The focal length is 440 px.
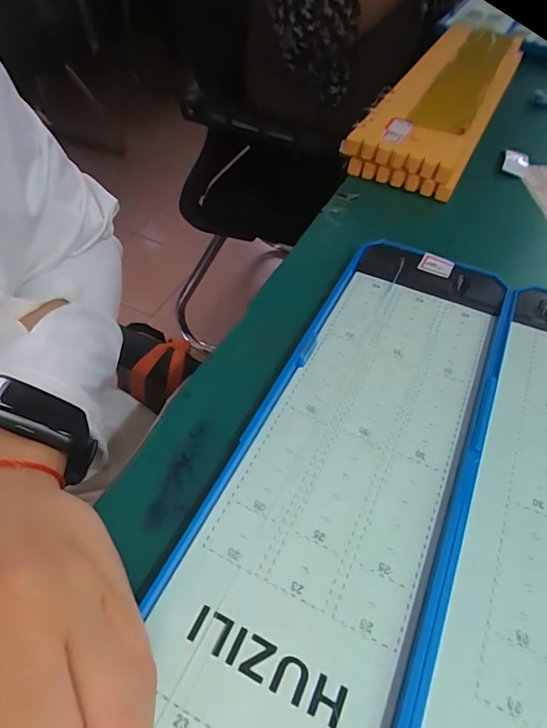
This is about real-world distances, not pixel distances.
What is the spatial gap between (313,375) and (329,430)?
3.0 centimetres

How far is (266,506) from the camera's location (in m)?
0.172

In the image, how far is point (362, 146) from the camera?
1.048 feet

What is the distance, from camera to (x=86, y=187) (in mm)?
297

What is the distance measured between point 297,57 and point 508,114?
330 millimetres

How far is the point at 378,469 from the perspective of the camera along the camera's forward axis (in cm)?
18.4

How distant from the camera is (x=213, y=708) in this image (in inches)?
5.25

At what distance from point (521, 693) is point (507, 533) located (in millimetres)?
51

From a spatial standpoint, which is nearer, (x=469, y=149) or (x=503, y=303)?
(x=503, y=303)

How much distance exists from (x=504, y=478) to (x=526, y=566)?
3.3 cm

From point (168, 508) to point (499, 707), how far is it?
0.126 m

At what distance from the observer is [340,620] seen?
149mm

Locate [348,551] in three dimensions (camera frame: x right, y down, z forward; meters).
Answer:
(0.028, 0.069, 0.162)

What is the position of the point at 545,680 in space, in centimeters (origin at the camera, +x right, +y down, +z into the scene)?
(8.6, 10.0, 14.0)

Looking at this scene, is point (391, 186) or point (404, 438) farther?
point (391, 186)

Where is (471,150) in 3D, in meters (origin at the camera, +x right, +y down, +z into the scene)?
(0.156, -0.168, 0.348)

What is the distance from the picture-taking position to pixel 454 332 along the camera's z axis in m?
0.231

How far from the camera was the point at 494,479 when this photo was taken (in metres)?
0.180

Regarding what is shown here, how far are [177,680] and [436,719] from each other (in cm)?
7.9

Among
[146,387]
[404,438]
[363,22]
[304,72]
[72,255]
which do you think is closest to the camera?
[404,438]

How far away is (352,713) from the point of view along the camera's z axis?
13.3 cm

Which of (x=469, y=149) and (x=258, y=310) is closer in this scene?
(x=258, y=310)

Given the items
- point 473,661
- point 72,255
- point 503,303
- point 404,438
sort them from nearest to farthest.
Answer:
point 473,661
point 404,438
point 503,303
point 72,255
